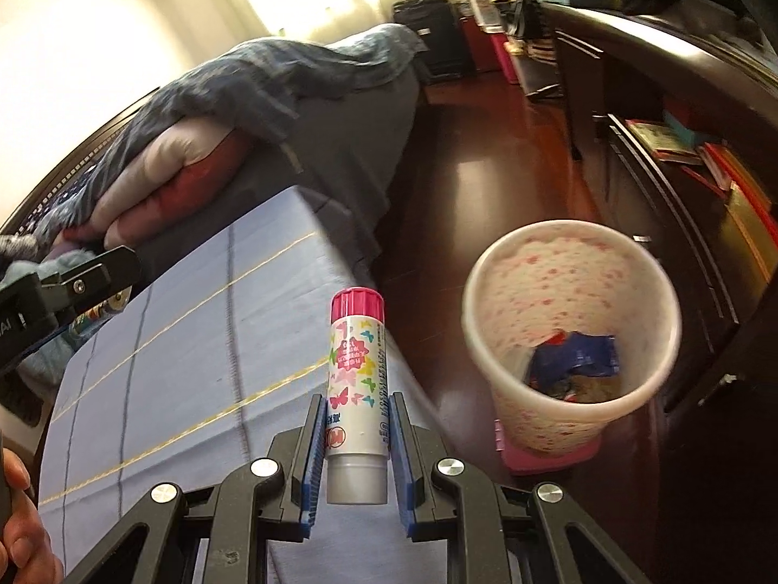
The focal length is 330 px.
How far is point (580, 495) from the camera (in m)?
0.447
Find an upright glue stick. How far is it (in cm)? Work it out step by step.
Pixel: (356, 380)
Endpoints: (326, 396), (388, 396)
Span in pixels = 388 − 326 = 62 px
Real span ≈ 2.2 cm
Depth = focal length × real span ÷ span in pixels = 330 × 2.2 ÷ 62 = 11.7 cm
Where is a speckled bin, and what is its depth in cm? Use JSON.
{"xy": [572, 348], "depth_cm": 35.8}
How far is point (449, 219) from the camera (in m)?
1.039
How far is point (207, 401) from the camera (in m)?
0.244
